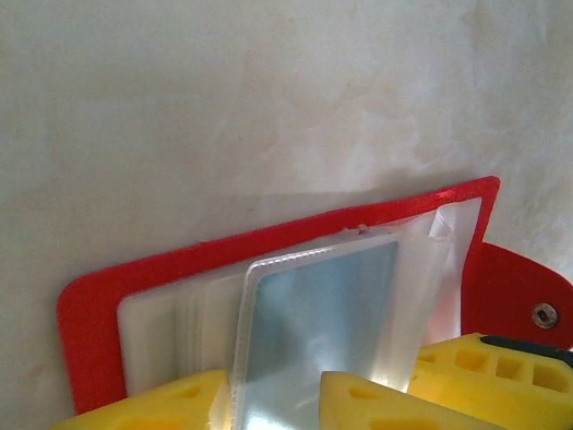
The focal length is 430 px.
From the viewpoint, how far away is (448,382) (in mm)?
144

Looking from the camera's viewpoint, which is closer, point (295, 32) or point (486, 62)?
point (295, 32)

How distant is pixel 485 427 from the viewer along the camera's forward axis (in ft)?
0.215

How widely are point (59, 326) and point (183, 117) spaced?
4.5cm

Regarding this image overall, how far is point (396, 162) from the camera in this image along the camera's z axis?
13.2 centimetres

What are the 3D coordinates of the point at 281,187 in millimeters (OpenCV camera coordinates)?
(-1, -7, 104)

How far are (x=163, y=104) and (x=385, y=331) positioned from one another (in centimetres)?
9.3

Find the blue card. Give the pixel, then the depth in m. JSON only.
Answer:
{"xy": [311, 319], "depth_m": 0.106}

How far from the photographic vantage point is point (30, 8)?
2.48 inches

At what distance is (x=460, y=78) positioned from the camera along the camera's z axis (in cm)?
14.3

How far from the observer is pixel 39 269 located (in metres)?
0.072

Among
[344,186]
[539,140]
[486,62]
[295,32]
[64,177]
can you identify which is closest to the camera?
[64,177]

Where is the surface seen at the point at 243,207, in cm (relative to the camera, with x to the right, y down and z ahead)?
(-1.0, -0.2, 9.8)

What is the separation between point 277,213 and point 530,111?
5.43 inches

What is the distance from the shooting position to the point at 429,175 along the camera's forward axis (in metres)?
0.146

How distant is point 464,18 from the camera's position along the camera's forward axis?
13.5cm

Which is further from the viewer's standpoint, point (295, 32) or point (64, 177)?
point (295, 32)

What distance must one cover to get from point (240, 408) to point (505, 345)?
0.106 m

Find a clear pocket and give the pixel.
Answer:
(420,276)
